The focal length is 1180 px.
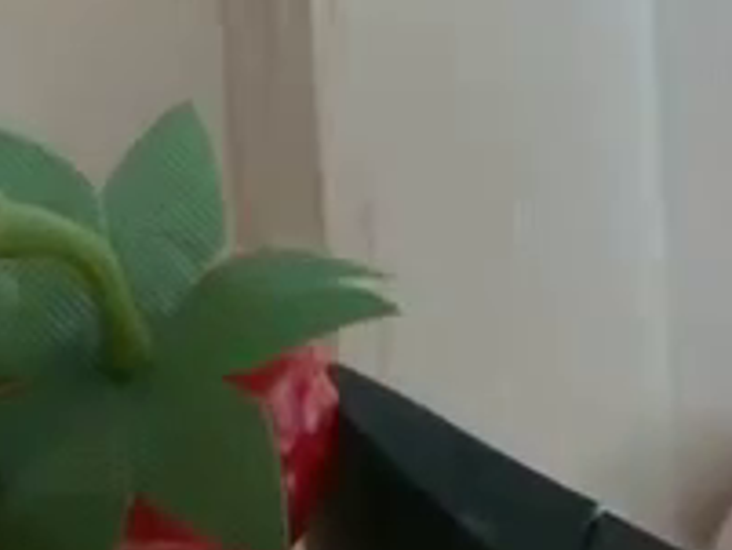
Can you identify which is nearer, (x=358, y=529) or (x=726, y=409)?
(x=358, y=529)

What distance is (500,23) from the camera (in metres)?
0.153

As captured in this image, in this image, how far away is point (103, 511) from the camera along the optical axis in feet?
0.270

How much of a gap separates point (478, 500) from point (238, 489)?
0.053 feet

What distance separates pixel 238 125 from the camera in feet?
0.468

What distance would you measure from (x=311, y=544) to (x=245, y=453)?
0.065 ft

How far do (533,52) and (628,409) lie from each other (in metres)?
0.047

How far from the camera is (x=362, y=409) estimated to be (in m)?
0.097

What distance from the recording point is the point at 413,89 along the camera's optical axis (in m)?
0.150

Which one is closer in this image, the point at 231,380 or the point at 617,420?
the point at 231,380

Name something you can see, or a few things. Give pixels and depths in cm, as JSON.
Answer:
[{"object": "small red strawberry", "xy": [136, 515], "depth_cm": 8.4}]

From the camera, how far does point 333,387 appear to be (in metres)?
0.101

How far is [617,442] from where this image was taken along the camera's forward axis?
165mm

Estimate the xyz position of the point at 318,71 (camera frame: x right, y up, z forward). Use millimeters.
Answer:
(-6, 25, 146)

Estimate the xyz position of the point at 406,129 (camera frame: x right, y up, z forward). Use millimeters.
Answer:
(4, 18, 150)

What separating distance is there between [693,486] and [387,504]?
91 mm

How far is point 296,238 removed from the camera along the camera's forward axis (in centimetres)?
14.7
